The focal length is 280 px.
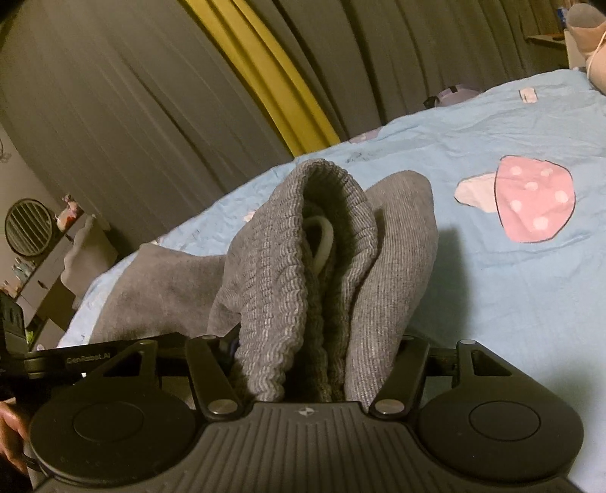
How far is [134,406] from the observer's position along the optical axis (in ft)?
0.17

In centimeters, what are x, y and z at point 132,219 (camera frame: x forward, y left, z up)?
(154.2, 107.5, 26.8)

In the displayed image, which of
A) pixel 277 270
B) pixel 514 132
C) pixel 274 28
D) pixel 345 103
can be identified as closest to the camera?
pixel 277 270

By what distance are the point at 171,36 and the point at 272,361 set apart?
136.3 cm

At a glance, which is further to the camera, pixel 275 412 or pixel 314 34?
pixel 314 34

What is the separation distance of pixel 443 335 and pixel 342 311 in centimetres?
13.1

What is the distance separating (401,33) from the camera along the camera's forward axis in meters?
0.82

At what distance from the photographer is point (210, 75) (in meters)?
0.98

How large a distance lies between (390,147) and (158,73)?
3.808 feet

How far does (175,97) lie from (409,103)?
1030 millimetres

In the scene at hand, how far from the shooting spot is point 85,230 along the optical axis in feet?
4.47

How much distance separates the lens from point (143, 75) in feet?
3.15

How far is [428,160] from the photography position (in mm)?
360

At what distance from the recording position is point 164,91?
1.03 metres

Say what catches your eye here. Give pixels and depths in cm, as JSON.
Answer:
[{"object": "yellow strip", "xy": [273, 76], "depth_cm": 95.3}]

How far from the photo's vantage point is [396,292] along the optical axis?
100 mm

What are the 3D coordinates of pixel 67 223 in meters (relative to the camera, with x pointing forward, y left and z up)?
(1.561, 1.750, 0.282)

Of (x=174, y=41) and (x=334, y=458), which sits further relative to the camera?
(x=174, y=41)
